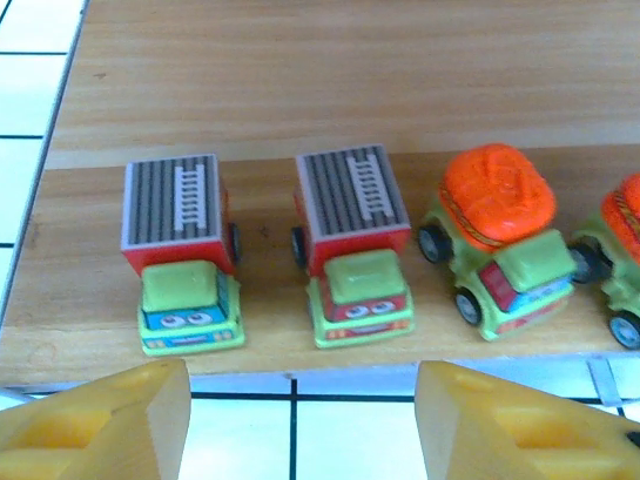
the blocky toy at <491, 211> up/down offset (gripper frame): up by 0.017 m
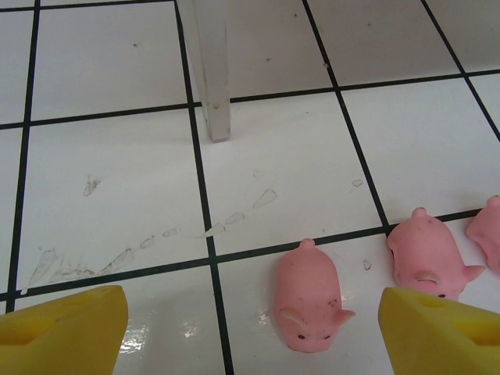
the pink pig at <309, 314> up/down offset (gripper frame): down by 0.034 m
